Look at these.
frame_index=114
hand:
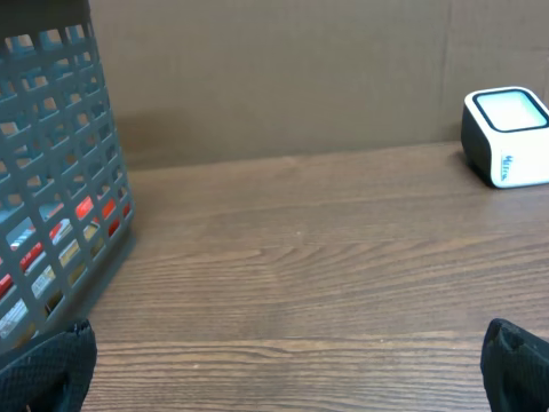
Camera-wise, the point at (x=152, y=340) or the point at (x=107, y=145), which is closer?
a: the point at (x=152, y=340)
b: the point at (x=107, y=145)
a
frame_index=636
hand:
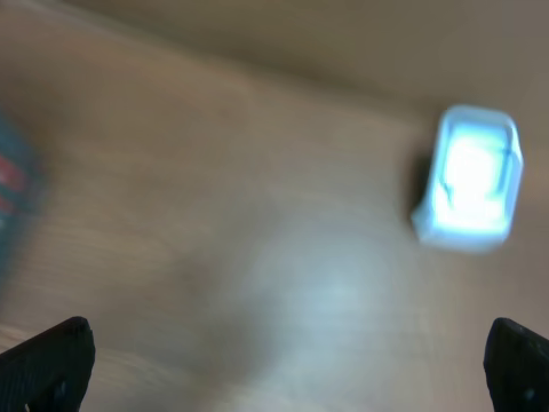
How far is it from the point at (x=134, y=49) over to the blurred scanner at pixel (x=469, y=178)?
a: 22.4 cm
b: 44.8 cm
b
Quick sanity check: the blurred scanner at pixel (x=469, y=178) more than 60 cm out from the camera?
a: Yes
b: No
b
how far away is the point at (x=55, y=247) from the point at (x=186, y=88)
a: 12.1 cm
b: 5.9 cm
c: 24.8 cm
c
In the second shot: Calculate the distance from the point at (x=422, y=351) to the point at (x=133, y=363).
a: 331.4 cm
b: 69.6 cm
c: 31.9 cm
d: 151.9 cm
c
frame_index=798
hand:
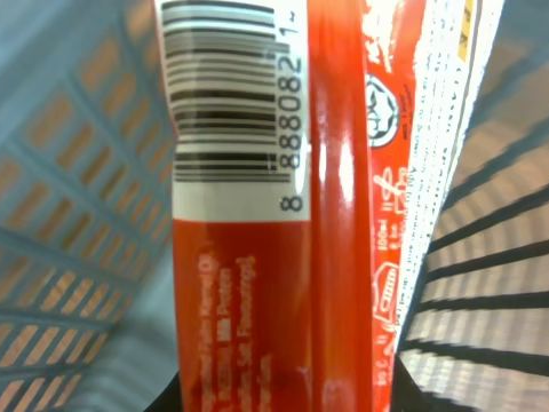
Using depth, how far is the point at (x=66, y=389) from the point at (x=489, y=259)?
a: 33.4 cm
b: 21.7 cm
a
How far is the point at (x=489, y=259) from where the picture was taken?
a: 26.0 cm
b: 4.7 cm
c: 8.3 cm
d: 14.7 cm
a
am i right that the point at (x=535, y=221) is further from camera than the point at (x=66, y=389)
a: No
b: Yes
a
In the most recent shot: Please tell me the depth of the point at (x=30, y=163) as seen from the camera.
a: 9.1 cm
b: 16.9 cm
b
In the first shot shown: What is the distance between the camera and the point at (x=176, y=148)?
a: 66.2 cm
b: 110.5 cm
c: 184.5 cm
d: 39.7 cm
a
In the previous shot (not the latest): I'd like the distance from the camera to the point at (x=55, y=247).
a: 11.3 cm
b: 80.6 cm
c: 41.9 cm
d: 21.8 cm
c
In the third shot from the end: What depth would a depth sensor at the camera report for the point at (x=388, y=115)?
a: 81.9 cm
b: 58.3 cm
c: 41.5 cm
b
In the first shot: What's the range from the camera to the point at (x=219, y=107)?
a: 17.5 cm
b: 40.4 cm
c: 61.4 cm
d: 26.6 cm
c
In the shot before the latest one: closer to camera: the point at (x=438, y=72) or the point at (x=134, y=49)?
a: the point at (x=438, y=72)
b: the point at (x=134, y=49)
a
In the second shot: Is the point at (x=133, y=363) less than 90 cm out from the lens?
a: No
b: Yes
b
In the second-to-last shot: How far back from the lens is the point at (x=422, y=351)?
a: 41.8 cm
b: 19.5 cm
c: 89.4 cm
a
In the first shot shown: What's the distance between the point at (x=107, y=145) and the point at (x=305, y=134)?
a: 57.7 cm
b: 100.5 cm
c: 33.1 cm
c
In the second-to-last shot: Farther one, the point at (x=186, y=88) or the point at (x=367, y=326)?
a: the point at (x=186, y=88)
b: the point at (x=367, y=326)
a
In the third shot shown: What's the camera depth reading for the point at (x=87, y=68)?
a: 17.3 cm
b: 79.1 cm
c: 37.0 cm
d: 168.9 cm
a
